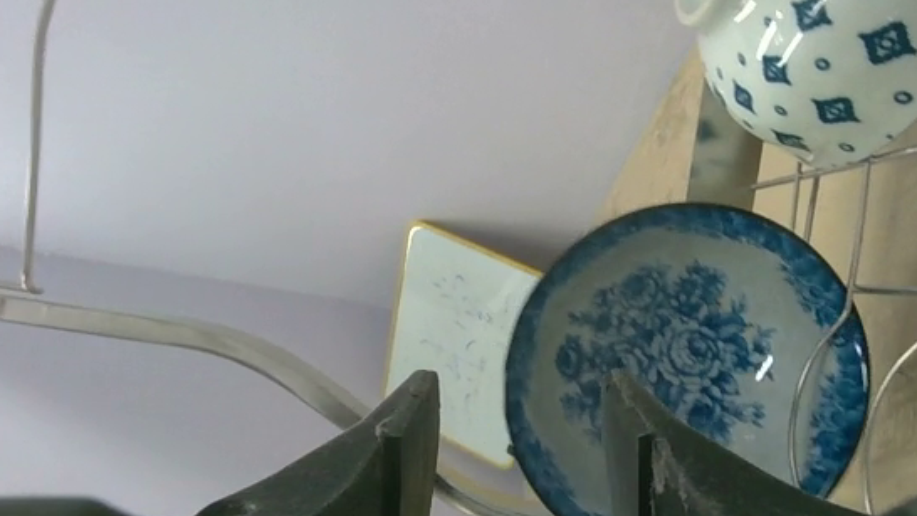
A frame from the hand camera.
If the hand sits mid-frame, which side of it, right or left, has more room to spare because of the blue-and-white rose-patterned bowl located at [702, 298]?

Left.

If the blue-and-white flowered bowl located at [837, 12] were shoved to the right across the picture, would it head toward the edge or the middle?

The edge.

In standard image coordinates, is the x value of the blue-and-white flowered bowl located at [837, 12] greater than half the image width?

Yes.

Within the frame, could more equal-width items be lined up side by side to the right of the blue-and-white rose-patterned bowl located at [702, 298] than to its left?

No.

